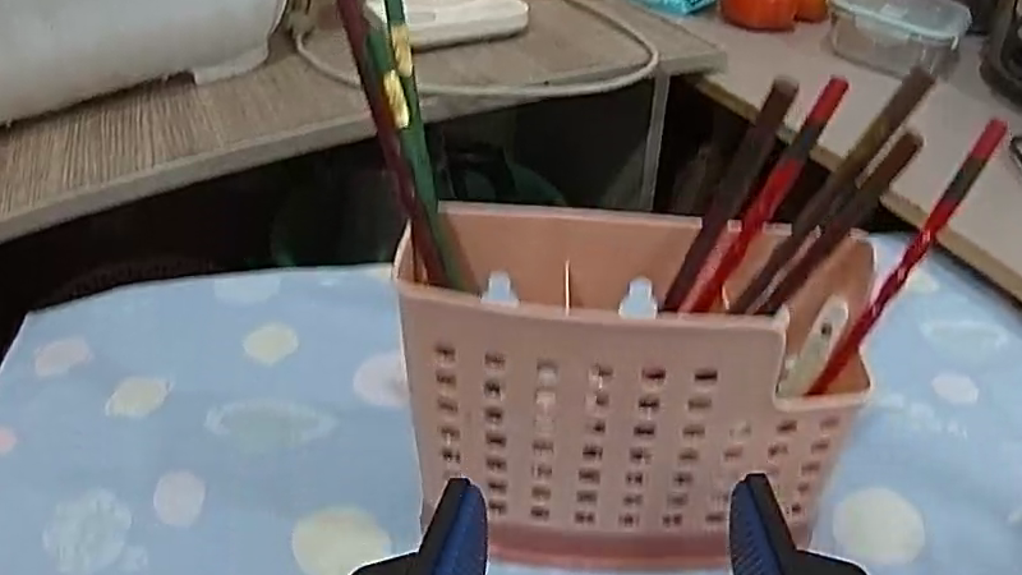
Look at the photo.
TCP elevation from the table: 20 cm
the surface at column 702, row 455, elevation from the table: 8 cm
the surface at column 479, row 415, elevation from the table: 9 cm
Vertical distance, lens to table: 31 cm
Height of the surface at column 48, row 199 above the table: 6 cm
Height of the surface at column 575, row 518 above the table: 3 cm
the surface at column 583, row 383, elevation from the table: 11 cm
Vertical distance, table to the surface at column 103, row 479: 0 cm
